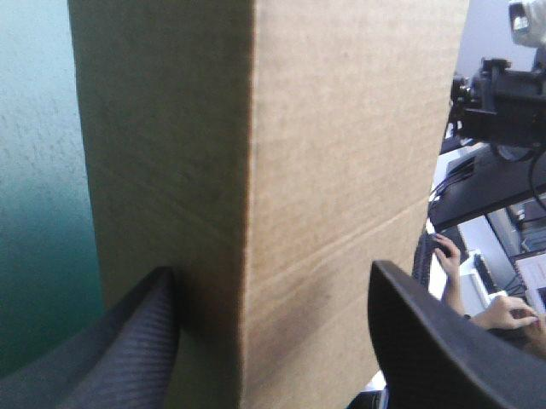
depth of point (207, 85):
3.8 inches
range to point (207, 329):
4.7 inches
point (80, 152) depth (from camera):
15.8 inches
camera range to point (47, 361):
2.9 inches
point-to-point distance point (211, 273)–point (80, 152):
13.2 inches
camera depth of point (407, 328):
3.6 inches
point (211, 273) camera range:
4.4 inches
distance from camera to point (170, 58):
4.1 inches
